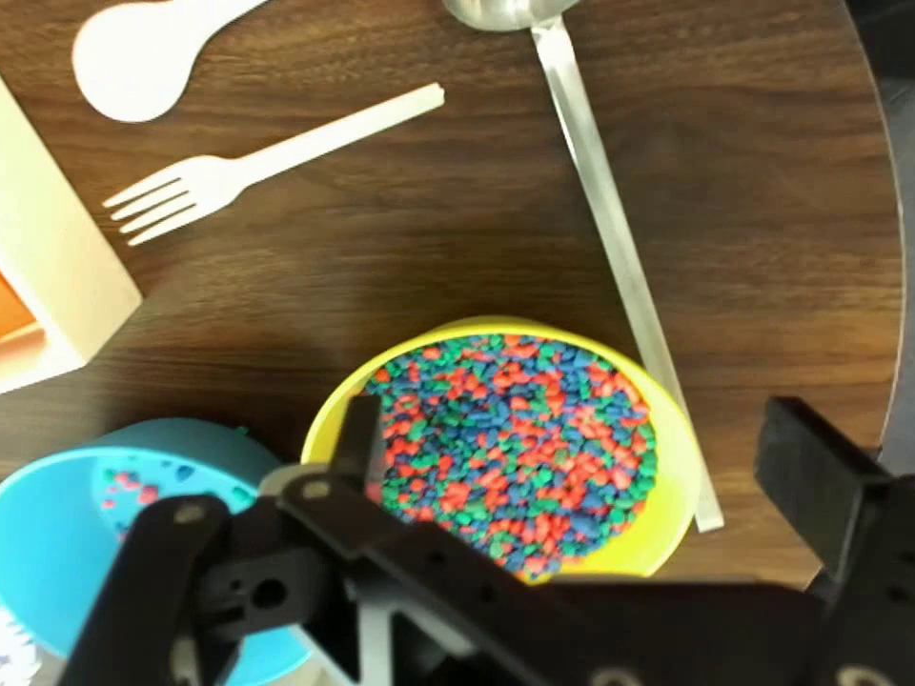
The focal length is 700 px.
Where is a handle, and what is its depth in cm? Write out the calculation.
Position in the image: (307, 146)
Opposite edges: (246, 171), (443, 93)
Span in the image = sqrt((443 - 246)^2 + (171 - 93)^2) = 212 px
Real span: about 9.0 cm
Depth = focal length * real span / span in the image = 700 * 9.0 / 212 = 29.7 cm
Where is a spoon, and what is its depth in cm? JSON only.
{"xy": [553, 44], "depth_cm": 27.3}
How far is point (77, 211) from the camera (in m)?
0.314
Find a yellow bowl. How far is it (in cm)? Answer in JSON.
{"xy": [634, 554], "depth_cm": 33.2}
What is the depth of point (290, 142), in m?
0.293
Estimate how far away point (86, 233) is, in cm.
31.5
